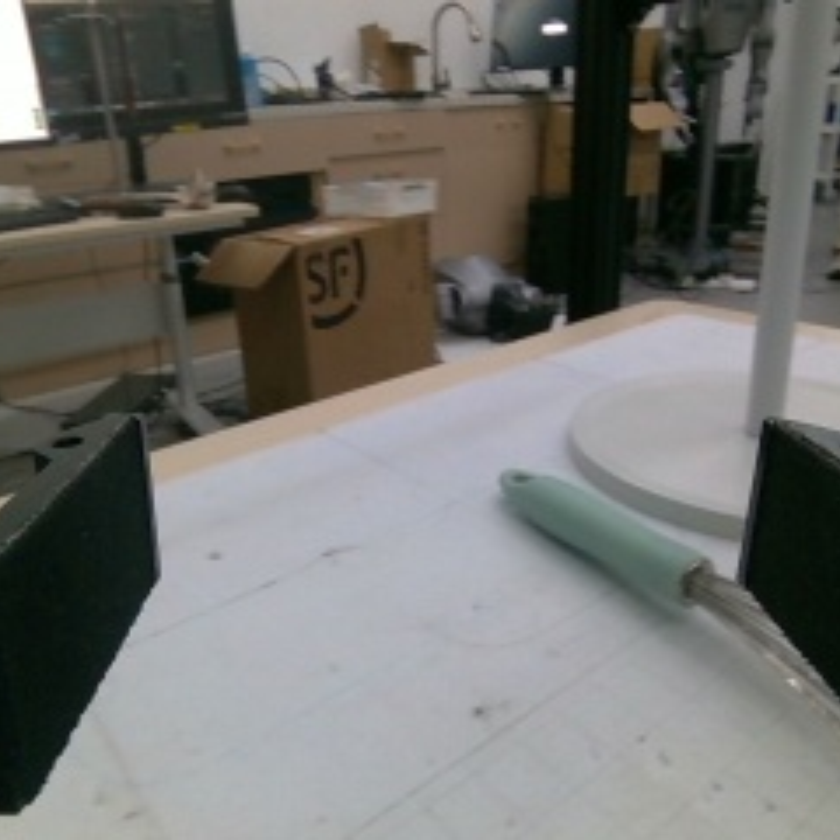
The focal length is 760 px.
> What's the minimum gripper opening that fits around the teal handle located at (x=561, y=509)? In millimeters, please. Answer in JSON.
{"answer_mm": 24}
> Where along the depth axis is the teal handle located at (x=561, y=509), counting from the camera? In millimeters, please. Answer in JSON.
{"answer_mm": 344}
